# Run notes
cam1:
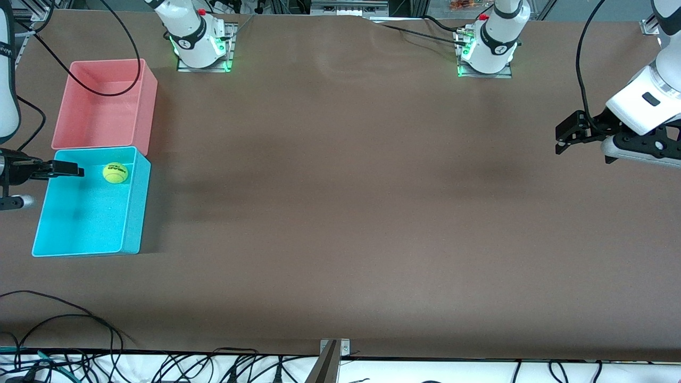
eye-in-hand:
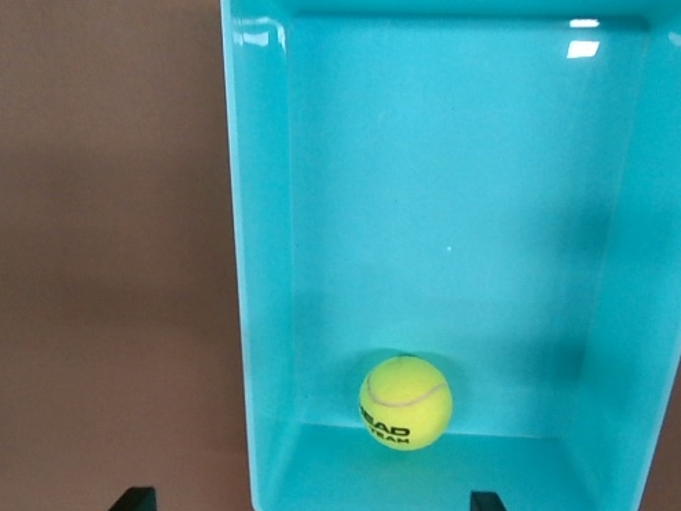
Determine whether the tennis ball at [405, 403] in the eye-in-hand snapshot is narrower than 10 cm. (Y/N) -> Y
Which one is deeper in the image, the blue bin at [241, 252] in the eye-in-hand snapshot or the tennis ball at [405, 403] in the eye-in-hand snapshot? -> the tennis ball
